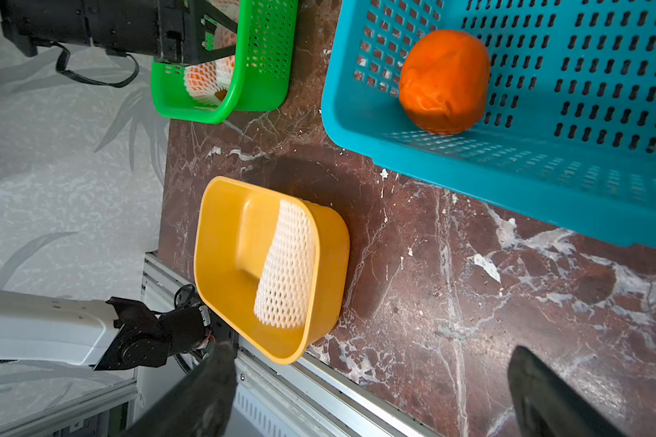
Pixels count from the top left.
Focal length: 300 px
Operator: The orange at (x=444, y=79) gets reached by a sideways scan starting at the image centre if the scan goes which way, right or left?
Robot: right
Operator: Is the gripper's right side, from the camera's view, the side facing the orange at (x=444, y=79)?
Robot: yes
